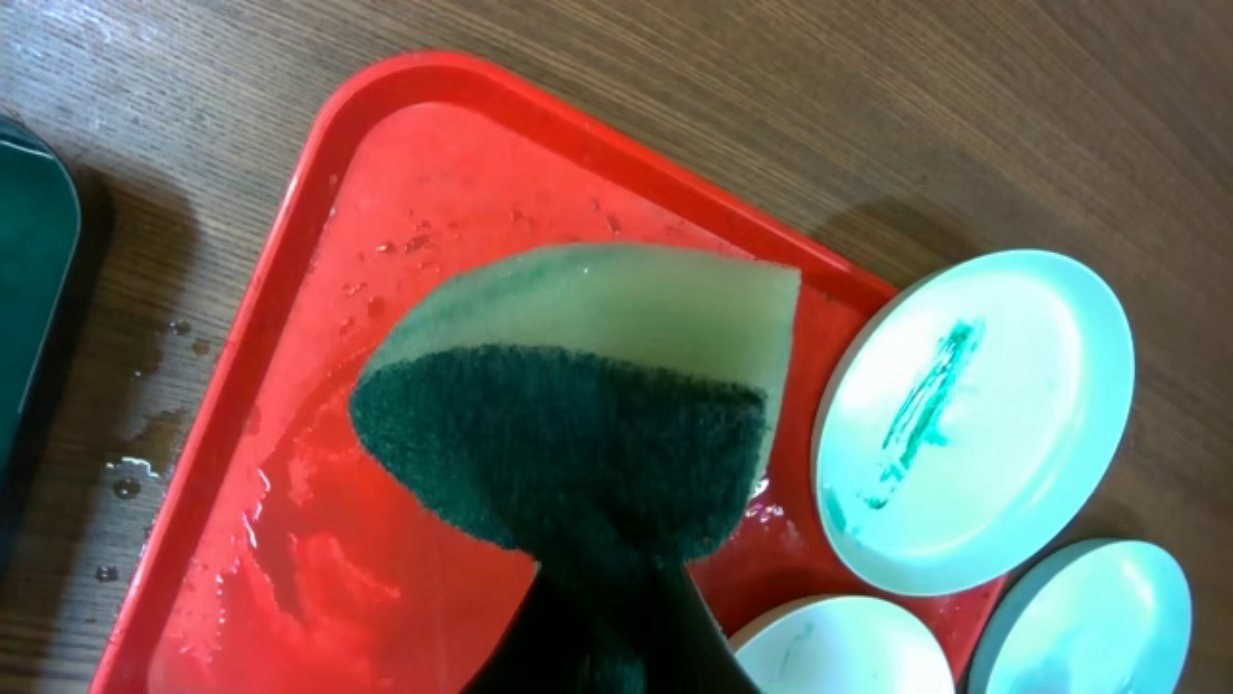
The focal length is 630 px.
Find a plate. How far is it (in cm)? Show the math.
Position in the image: (973, 411)
Edges: (838, 552), (1105, 285)
Span in pixels = √((1105 − 838)² + (552 − 285)²) = 378 px
True span ≈ 18.4 cm
Depth = focal length × true span / span in pixels = 630 × 18.4 / 378 = 30.7 cm
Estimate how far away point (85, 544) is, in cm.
22.1
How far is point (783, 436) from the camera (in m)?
0.303
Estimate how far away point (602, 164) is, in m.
0.249
